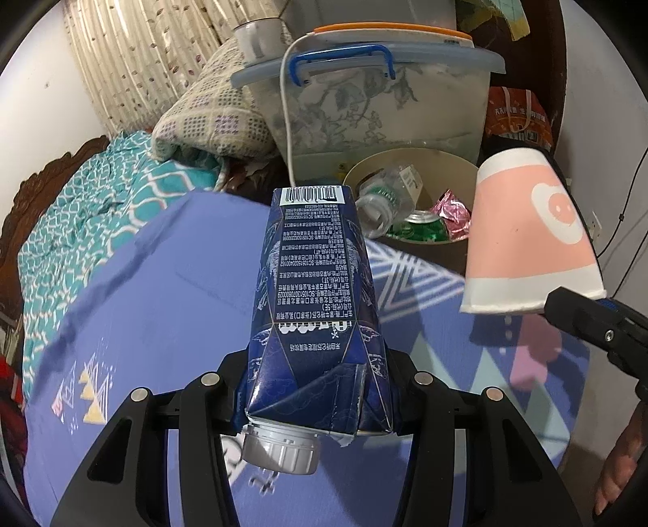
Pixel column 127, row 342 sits 25 centimeters from the camera.
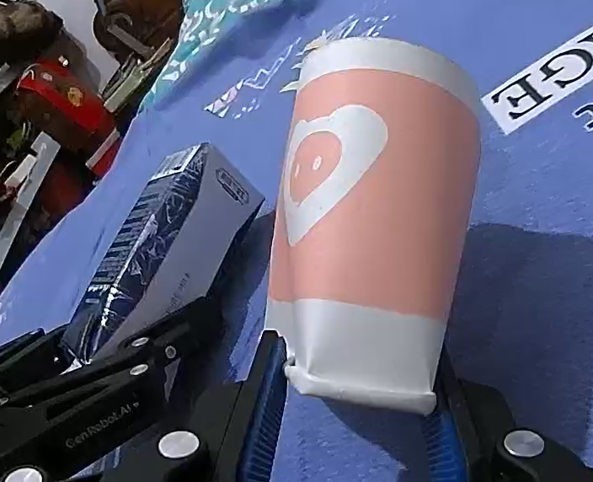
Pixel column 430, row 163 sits 10 centimeters from the camera.
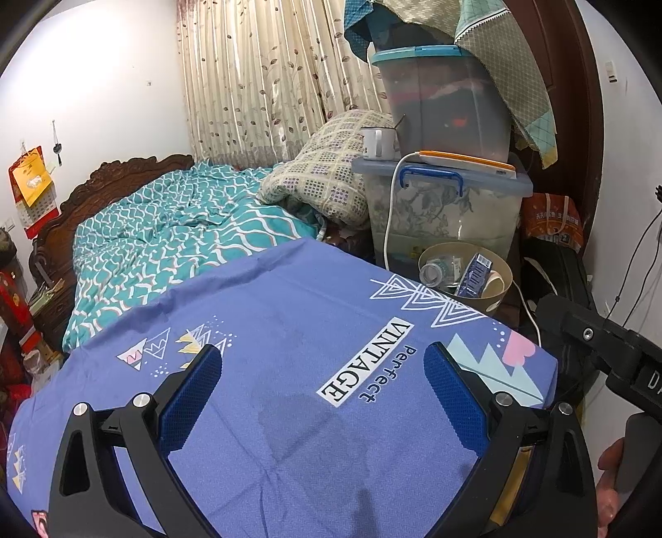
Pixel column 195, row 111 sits 176 centimeters from the camera.
